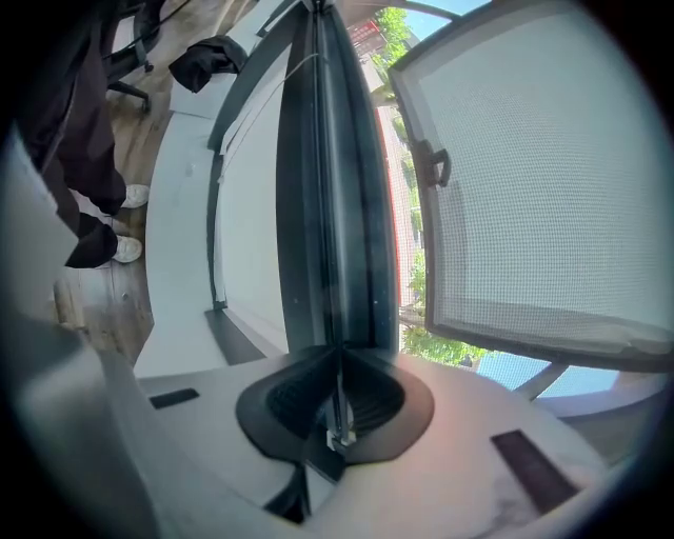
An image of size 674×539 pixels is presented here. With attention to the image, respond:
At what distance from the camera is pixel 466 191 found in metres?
0.266

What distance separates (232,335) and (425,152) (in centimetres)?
74.1

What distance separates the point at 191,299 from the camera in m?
0.600

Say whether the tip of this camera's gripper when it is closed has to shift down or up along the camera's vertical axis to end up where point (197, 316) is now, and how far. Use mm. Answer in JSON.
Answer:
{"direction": "down", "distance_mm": 194}

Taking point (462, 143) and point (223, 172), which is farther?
point (223, 172)

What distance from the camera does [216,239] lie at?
0.670 metres

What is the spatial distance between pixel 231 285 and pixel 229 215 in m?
0.291

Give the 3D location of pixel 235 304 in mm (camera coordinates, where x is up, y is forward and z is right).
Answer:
(-160, 585, -424)

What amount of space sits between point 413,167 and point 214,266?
35.58 inches

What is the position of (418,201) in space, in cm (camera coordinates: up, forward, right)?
(15.0, 33.1, 18.8)

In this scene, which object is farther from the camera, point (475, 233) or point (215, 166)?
point (215, 166)

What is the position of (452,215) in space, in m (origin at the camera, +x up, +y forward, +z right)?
(0.114, 0.301, 0.256)

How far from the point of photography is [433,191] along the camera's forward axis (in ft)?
1.017

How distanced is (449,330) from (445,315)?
4.1cm

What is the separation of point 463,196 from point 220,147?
1069 mm

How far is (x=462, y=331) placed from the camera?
268mm

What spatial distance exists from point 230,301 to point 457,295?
84.0 centimetres

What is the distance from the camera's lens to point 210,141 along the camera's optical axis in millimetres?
573

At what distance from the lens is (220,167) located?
0.659 metres

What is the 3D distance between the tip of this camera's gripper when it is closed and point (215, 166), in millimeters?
1023

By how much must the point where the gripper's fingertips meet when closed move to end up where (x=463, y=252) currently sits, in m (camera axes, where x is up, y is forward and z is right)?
(0.084, 0.183, 0.278)

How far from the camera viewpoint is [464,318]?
0.942 feet

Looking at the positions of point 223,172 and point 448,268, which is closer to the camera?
point 448,268

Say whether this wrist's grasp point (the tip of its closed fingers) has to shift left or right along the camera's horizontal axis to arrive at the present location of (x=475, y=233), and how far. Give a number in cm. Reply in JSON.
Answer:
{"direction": "right", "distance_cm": 29.1}

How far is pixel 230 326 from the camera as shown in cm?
48.6
